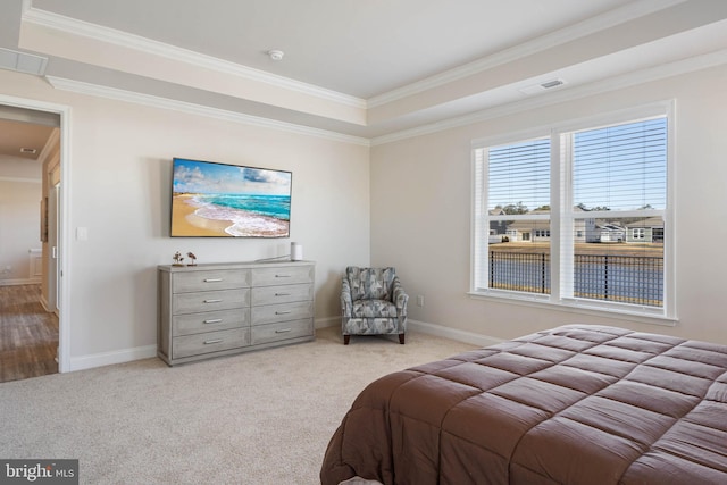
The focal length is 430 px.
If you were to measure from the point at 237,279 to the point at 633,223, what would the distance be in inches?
145

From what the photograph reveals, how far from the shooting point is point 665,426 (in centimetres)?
131

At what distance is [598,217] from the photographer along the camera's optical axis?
386 centimetres

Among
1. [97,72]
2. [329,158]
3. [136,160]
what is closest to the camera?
[97,72]

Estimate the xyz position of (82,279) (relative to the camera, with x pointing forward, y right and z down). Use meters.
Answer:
(3.89, -2.57, 0.34)

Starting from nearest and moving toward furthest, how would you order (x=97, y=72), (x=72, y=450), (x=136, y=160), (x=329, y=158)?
1. (x=72, y=450)
2. (x=97, y=72)
3. (x=136, y=160)
4. (x=329, y=158)

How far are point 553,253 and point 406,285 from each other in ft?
6.47

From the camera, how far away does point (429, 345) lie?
4.69m

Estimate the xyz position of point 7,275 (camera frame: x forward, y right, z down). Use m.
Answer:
(9.53, -7.97, 0.74)

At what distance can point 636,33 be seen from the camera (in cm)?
300

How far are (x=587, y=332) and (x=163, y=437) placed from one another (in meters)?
2.62

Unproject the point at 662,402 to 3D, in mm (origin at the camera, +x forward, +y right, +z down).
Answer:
(1474, 1036, 554)

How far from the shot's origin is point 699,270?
326 centimetres

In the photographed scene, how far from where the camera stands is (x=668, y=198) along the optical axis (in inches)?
134

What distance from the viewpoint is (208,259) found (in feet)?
15.1

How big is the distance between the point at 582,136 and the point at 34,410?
494 cm

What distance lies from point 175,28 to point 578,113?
3.55 metres

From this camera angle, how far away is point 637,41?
3002 mm

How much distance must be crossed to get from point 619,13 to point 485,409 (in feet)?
10.0

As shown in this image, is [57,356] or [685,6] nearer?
[685,6]

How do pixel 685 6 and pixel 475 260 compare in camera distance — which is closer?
pixel 685 6

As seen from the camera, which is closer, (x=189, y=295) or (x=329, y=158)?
(x=189, y=295)

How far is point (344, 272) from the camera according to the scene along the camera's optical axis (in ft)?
19.0
